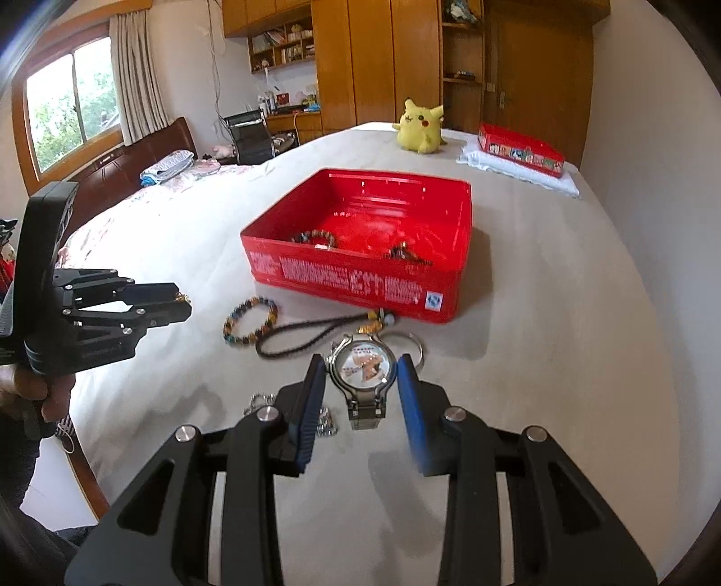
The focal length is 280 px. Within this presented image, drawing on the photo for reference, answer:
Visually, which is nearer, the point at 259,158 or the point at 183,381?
the point at 183,381

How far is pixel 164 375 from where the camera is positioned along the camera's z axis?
0.755 feet

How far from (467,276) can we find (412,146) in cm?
56.1

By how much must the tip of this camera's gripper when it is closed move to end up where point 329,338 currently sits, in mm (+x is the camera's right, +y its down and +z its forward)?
(-33, 5, 134)

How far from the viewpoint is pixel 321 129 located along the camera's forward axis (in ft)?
7.442

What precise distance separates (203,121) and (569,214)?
3178mm

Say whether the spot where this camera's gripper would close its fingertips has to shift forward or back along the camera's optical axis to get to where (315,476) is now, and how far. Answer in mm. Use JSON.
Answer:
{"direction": "forward", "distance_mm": 40}

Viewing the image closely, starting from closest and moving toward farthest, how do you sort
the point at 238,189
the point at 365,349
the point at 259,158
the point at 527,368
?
the point at 365,349
the point at 527,368
the point at 238,189
the point at 259,158

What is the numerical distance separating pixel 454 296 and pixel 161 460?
245mm

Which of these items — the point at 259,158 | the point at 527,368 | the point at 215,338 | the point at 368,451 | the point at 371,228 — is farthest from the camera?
the point at 259,158

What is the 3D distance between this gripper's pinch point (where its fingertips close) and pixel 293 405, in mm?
53

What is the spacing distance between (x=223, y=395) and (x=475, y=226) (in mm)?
408

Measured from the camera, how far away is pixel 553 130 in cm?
174.2

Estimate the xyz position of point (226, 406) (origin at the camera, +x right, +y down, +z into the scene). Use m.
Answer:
(-0.120, 0.098, 0.211)

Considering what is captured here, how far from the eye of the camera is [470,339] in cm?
25.2

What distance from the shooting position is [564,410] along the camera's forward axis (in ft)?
0.601

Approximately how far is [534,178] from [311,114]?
233.5 cm

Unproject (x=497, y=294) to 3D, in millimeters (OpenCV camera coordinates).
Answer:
(156, -1, 292)

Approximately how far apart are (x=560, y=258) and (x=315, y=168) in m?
0.570

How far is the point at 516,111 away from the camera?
181.0 centimetres

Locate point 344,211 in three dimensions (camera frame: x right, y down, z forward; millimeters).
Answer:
(-29, -141, 450)

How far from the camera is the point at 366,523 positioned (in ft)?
0.466

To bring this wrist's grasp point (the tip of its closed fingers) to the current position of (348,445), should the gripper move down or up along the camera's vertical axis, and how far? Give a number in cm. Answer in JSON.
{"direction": "down", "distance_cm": 7.7}

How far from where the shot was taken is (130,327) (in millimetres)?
136

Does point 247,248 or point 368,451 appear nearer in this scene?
point 368,451

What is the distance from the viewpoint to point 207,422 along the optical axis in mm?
198

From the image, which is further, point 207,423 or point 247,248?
point 247,248
